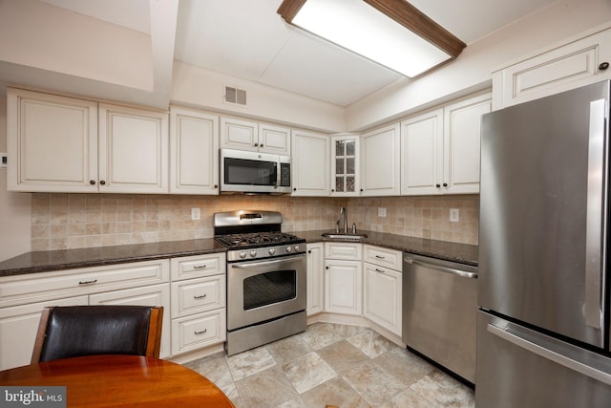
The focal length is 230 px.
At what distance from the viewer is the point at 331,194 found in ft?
9.57

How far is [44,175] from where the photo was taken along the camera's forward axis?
5.49 feet

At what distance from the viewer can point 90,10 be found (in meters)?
1.53

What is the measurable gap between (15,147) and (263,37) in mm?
1870

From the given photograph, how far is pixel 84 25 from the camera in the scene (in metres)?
1.57

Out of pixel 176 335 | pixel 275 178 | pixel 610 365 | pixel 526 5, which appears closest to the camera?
pixel 610 365

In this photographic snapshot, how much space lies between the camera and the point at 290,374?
1.81 metres

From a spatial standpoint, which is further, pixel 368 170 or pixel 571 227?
pixel 368 170

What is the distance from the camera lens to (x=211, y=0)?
4.63 ft

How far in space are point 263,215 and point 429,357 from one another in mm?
2053

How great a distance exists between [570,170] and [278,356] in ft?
7.40

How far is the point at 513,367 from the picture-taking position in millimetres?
1263

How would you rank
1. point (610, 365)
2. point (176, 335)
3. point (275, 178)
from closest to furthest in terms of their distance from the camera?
point (610, 365), point (176, 335), point (275, 178)

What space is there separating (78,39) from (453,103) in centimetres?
278

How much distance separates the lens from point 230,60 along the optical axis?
201 centimetres

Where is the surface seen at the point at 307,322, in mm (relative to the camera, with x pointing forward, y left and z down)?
(2531, -26, 1281)

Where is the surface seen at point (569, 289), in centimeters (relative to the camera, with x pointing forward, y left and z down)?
(106, -119, 39)

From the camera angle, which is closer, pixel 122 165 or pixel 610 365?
pixel 610 365

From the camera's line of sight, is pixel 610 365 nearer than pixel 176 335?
Yes

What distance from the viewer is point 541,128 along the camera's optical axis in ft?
3.73

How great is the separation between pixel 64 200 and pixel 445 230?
3394mm

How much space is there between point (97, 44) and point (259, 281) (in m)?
2.12

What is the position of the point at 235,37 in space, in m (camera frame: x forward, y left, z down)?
(1.73, 0.52, -1.23)
